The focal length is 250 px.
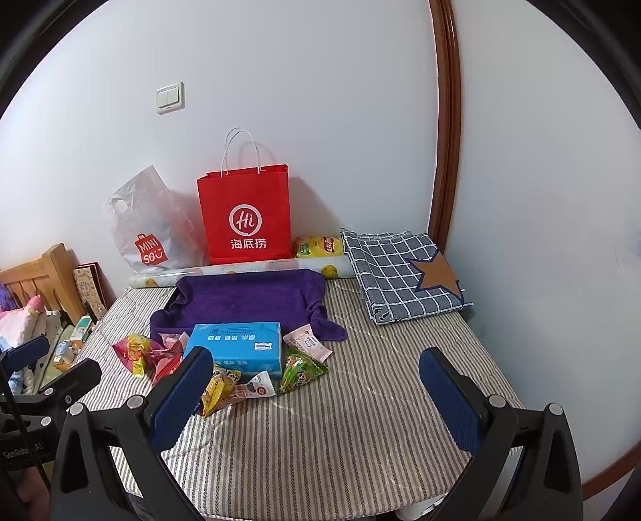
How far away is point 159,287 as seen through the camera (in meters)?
0.60

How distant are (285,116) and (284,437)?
27.72 inches

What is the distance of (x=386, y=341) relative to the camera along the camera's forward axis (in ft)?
1.46

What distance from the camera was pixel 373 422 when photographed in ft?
0.99

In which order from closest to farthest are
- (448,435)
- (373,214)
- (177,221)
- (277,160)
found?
1. (448,435)
2. (177,221)
3. (277,160)
4. (373,214)

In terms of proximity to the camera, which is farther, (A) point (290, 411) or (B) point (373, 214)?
(B) point (373, 214)

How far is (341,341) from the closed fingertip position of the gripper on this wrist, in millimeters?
333

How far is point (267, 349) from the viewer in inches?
13.93

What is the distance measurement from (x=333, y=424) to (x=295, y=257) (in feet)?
1.49

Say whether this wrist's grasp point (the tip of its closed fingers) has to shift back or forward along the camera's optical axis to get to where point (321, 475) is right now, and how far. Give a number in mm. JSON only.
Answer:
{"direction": "forward", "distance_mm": 107}

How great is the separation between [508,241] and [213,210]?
0.72 meters

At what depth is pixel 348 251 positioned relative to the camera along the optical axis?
2.008 ft

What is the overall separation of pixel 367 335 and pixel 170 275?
1.700 feet

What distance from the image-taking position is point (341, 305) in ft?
1.80

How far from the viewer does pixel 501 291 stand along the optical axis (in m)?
0.47

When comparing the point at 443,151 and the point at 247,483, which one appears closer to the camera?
the point at 247,483

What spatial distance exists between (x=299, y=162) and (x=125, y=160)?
1.850 feet

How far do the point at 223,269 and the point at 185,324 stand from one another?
181 millimetres

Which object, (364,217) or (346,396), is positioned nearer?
(346,396)

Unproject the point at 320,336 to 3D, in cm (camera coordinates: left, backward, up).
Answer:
(-0.7, -44.7, -10.7)

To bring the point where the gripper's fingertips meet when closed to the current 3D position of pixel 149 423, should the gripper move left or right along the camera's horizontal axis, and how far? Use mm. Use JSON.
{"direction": "left", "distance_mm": 55}

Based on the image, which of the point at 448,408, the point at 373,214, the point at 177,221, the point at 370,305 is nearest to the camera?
the point at 448,408

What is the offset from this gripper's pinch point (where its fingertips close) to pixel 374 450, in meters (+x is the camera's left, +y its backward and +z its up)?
(-0.076, -0.135, -0.192)

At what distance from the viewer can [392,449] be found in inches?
10.30

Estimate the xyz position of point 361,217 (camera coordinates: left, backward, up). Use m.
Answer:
(-0.139, -0.733, 0.189)

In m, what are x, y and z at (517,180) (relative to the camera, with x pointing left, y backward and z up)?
(-0.443, -0.375, 0.216)

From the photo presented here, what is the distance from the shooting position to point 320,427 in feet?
0.98
